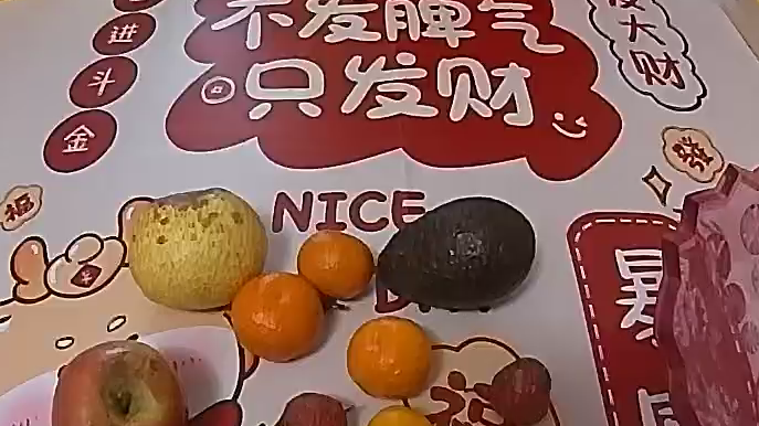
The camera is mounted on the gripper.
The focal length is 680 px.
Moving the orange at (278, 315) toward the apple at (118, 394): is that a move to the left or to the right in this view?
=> left
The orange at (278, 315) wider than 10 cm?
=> No.
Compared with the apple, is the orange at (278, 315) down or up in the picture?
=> up
